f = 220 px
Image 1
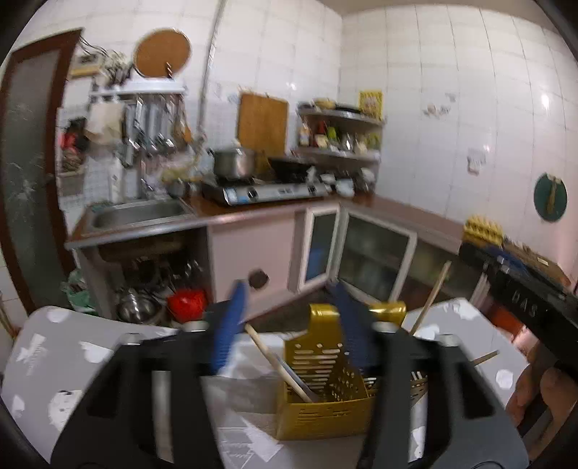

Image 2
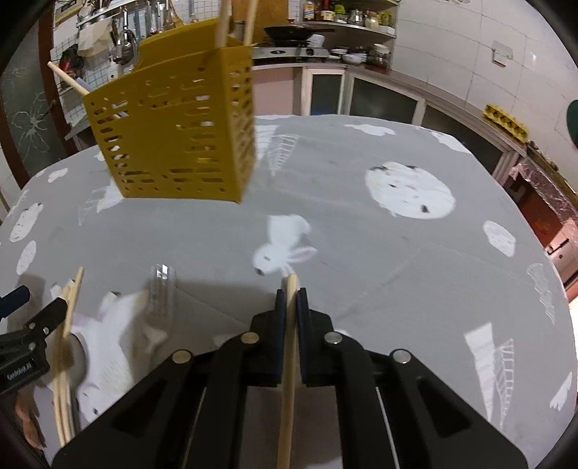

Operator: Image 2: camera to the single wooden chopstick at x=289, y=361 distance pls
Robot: 0.4 ft or so.
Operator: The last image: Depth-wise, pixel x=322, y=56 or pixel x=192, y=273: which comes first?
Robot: It looks like pixel x=192, y=273 is nearer.
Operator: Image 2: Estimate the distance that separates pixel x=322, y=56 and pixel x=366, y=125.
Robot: About 3.7 ft apart.
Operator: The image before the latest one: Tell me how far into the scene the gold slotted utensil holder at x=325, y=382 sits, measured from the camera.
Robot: 0.8 ft or so.
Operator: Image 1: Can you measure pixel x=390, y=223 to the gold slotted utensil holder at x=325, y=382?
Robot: That's roughly 3.8 ft.
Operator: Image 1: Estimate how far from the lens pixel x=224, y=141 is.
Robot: Close to 4.5 ft.
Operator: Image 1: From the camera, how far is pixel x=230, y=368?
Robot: The camera is 0.9 ft from pixel x=230, y=368.
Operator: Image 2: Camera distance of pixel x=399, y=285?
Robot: It's roughly 0.5 ft from the lens.
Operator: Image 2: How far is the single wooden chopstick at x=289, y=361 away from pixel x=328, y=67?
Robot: Just about 4.6 ft.
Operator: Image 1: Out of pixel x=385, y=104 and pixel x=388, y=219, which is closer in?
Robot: Going with pixel x=388, y=219.
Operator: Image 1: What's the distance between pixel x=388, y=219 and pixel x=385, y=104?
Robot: Roughly 3.7 ft in a straight line.
